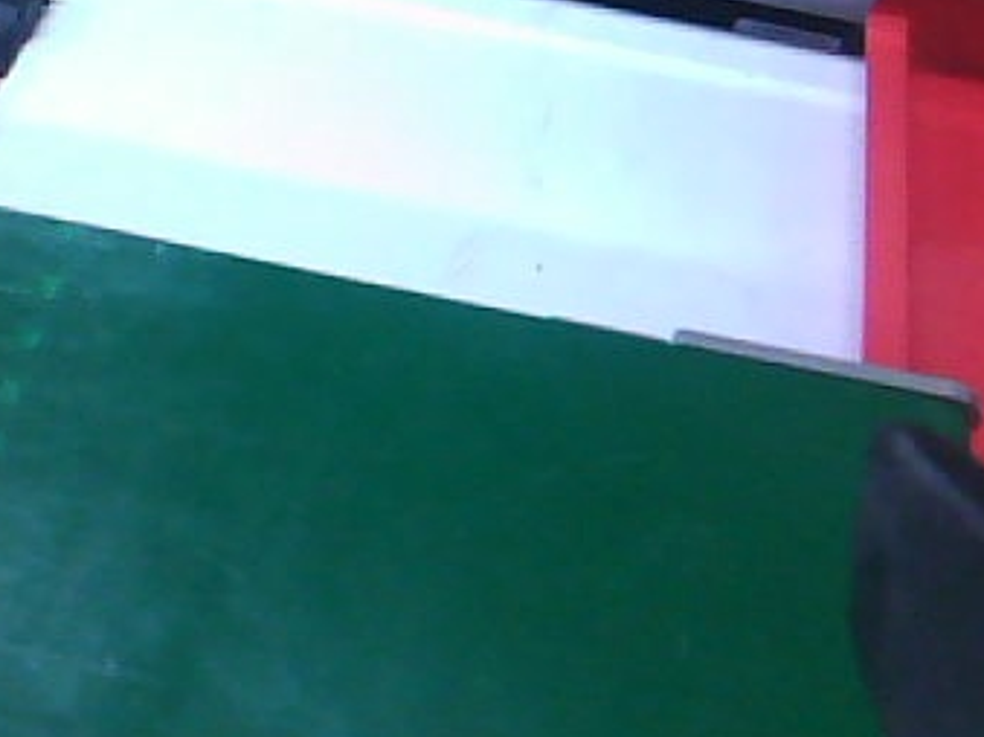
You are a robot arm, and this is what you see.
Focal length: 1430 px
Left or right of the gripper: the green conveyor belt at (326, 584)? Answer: Left
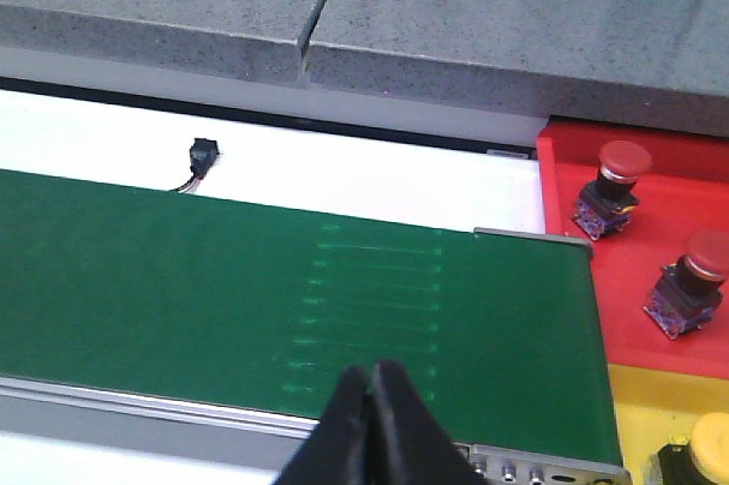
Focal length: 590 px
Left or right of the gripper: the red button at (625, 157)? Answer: Right
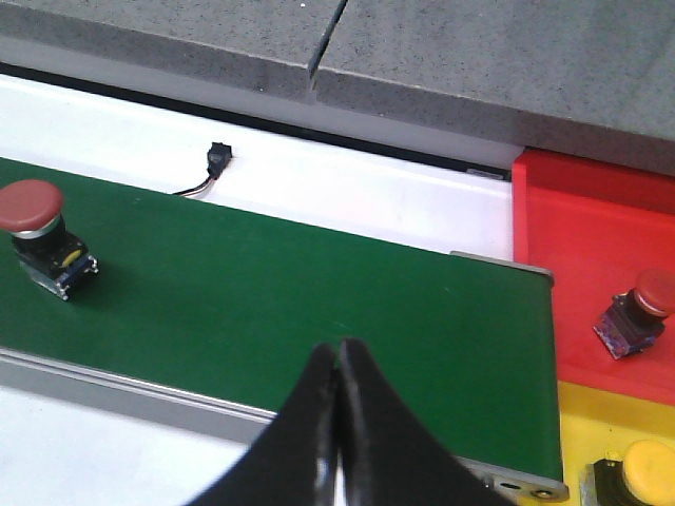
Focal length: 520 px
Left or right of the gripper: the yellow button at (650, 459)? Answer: Right
